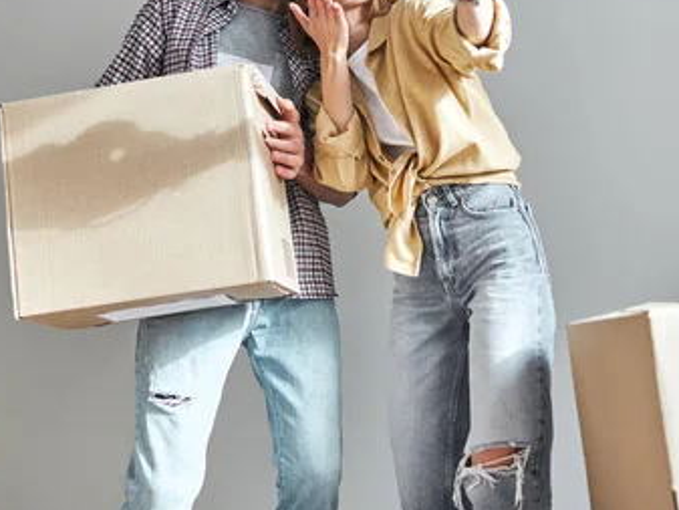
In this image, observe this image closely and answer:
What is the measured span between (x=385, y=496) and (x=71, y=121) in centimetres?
85

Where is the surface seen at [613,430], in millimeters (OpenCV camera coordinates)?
(277, 177, 1051)

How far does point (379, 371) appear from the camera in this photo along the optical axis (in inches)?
68.1

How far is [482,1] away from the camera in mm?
1117

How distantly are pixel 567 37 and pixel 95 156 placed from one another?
0.83 meters

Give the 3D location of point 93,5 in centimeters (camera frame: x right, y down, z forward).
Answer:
(-48, -49, 201)

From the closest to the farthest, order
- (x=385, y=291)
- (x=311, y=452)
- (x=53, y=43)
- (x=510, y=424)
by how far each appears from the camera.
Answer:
(x=510, y=424) < (x=311, y=452) < (x=385, y=291) < (x=53, y=43)

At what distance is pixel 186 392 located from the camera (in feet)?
4.25

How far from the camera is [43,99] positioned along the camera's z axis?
1188 mm

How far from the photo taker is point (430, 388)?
1.29m

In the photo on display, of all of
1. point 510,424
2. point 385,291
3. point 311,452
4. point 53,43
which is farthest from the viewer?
point 53,43

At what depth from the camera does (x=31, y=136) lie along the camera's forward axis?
1.18 metres

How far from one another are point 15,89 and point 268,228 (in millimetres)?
1116

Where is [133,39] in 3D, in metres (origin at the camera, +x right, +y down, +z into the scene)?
(-0.28, -0.30, 1.42)

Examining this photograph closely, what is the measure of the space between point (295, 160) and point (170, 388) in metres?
0.32

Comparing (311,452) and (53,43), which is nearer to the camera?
(311,452)

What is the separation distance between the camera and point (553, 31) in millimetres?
1643

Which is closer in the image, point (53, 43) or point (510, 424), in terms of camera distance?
point (510, 424)

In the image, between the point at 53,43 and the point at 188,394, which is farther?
the point at 53,43

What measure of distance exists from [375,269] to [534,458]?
0.64 meters

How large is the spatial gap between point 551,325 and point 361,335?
0.57m

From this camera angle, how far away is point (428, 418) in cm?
129

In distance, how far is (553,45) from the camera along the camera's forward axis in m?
1.64
